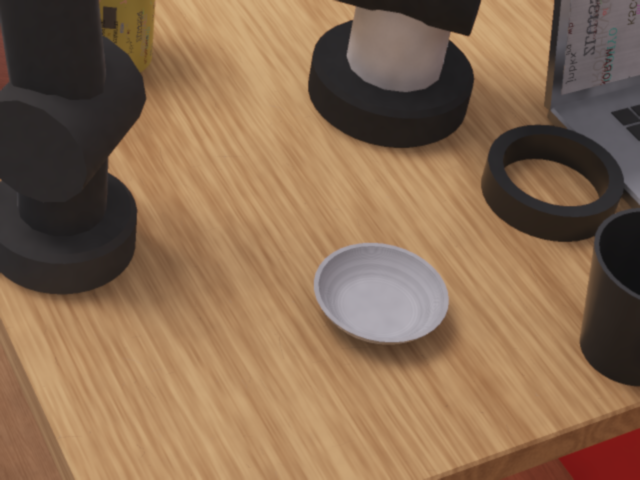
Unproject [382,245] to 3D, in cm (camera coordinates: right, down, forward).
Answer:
(4.1, 0.4, 91.1)

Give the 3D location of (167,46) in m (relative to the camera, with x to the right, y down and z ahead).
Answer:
(-0.116, -0.147, 1.065)

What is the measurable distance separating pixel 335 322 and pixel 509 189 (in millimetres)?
181

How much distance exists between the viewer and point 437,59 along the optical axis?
1001mm

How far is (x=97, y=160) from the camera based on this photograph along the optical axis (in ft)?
2.625

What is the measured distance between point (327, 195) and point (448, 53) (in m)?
0.163

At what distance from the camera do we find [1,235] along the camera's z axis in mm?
851

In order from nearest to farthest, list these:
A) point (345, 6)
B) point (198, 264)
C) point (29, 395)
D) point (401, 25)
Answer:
point (29, 395)
point (198, 264)
point (401, 25)
point (345, 6)

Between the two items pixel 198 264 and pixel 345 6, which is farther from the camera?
pixel 345 6

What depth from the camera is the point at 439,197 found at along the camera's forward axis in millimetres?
982

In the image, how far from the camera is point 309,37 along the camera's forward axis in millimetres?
1097

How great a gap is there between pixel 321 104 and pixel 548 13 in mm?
258

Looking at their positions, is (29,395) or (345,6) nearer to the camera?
(29,395)

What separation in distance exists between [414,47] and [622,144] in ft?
0.586

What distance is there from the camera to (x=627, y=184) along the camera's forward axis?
3.283 feet

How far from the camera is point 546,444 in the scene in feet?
2.767

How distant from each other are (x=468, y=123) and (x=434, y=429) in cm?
29.7

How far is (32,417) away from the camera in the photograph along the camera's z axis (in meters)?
1.879

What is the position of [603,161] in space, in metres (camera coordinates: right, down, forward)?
(0.202, -0.056, 0.997)

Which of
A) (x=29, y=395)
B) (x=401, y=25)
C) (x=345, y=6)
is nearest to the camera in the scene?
(x=29, y=395)

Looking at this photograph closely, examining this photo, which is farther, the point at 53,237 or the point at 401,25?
the point at 401,25

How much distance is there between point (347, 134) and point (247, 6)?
171 mm

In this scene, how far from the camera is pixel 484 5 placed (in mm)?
1163
